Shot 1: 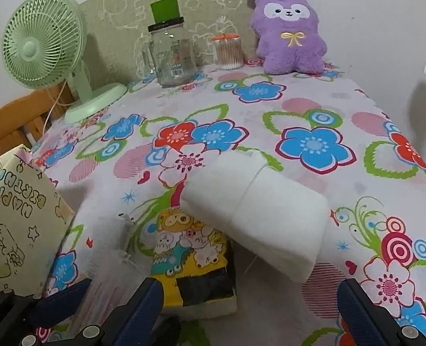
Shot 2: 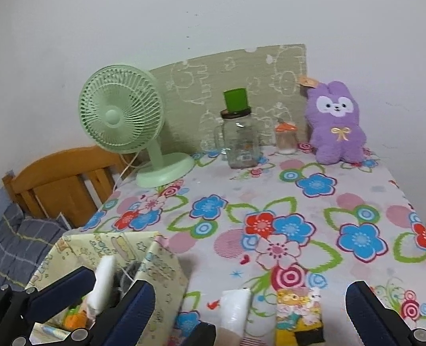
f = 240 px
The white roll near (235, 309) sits 23.9 centimeters from the camera.
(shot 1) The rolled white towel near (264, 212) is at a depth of 13.3 centimeters.
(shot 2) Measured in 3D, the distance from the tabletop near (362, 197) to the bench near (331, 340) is 28.2 centimeters.
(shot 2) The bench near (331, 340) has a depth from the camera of 18.8 centimeters.
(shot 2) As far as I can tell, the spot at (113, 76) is 46.6 centimeters from the camera.
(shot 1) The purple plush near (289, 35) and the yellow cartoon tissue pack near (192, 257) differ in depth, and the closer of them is the yellow cartoon tissue pack.
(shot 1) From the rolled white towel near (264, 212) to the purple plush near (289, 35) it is 39.9 centimeters.
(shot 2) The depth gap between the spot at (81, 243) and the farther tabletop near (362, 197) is 6.9 centimeters.
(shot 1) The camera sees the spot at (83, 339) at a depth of 6.1 centimeters.
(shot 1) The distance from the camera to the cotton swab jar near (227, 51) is 47.6 centimeters.
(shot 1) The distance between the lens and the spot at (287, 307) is 12.1 centimeters.
